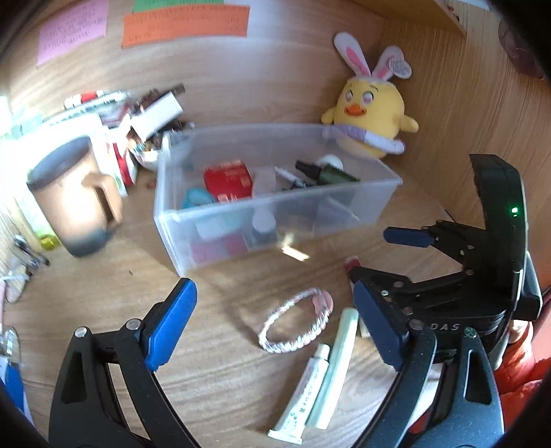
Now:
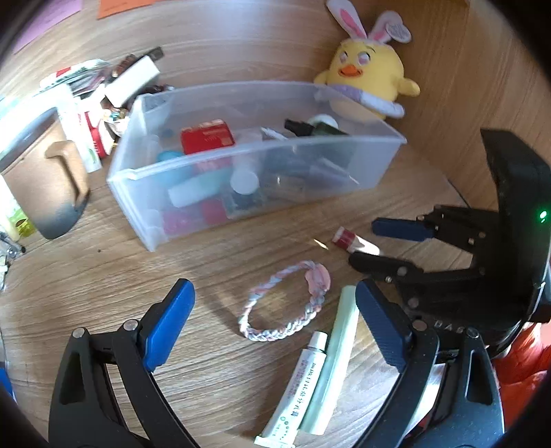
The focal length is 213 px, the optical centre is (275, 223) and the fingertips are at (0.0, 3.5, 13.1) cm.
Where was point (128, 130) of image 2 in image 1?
[162, 170]
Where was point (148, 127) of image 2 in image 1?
[174, 163]
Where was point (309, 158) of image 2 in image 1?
[317, 200]
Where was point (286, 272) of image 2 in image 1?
[297, 296]
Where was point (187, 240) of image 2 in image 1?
[213, 267]
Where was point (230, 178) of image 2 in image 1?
[253, 220]
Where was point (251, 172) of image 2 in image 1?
[270, 215]
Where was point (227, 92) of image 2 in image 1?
[243, 132]
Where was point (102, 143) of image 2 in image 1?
[128, 172]
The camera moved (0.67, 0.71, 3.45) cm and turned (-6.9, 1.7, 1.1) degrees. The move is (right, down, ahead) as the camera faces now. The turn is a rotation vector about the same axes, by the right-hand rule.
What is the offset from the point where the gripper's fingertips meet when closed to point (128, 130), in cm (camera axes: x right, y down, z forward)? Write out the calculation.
Match in image 1: (162, 170)
Lens distortion: too large to triangulate
Estimated depth: about 12.2 cm
Right of the camera: about -11.3 cm
Down from the camera: about -7.1 cm
From the fingertips = (right, down, depth) - fingertips = (-11.3, -7.1, 12.2) - (0.0, 3.5, 13.1) = (-11.3, -10.6, -0.9) cm
Between the fingers? no
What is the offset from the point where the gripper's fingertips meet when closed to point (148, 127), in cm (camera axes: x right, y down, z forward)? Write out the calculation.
Match in image 1: (174, 163)
Lens distortion: too large to triangulate
Estimated depth: about 20.6 cm
Right of the camera: about -15.5 cm
Down from the camera: about -11.8 cm
From the fingertips = (right, down, depth) - fingertips = (-15.5, -11.8, 20.6) - (0.0, 3.5, 13.1) = (-15.5, -15.3, 7.5) cm
Between the fingers? no
